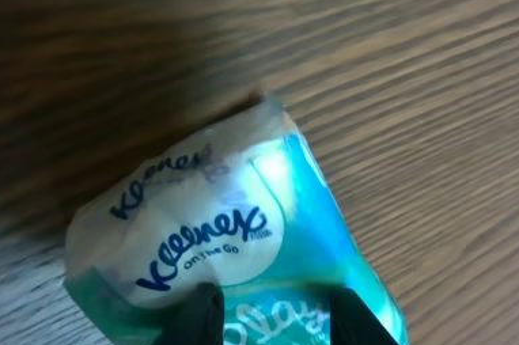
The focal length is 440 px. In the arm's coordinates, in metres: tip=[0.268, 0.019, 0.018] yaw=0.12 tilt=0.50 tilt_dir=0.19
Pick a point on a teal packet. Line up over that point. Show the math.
Teal packet: at (220, 218)
Where the gripper would land: (287, 310)
Error right in the image ≈ -0.011 m
Error up in the image ≈ 0.023 m
Image right, in the arm's axes = (cos(yaw), sin(yaw)) = (cos(0.12), sin(0.12)) = (0.993, 0.120)
Image up, in the arm's axes = (-sin(yaw), cos(yaw)) = (-0.120, 0.993)
Move = error right * image right + error up * image up = -0.011 * (0.993, 0.120) + 0.023 * (-0.120, 0.993) = (-0.014, 0.022) m
Target = tip + move = (0.268, 0.019) + (-0.014, 0.022) = (0.254, 0.041) m
Length of the move = sqrt((-0.014)^2 + 0.022^2) = 0.026 m
Lined up already (within 0.02 m)? 0.026 >= 0.02, so no
